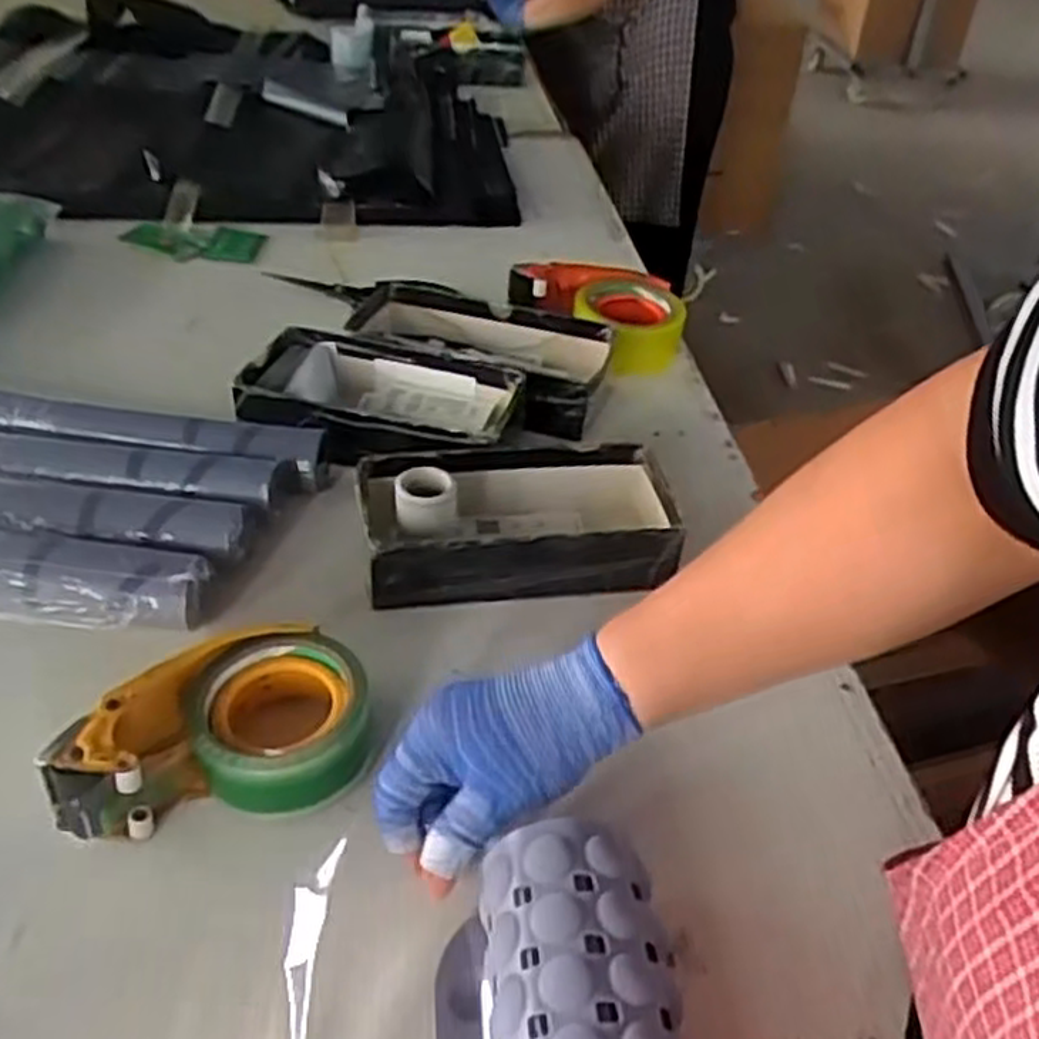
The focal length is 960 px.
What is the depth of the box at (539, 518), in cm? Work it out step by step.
Edges: (367, 536), (680, 514)
Physical span ≈ 22.1 cm
Span in pixels = √((680 - 367)² + (536 - 514)²) = 314 px
Distance from the camera = focal length · physical span / span in pixels = 960 · 22.1 / 314 = 67.6 cm
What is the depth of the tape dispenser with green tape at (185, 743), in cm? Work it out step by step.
Edges: (36, 763), (370, 702)
Physical span ≈ 18.3 cm
Span in pixels = √((370 - 36)² + (763 - 702)²) = 340 px
Distance from the camera = focal length · physical span / span in pixels = 960 · 18.3 / 340 = 51.7 cm
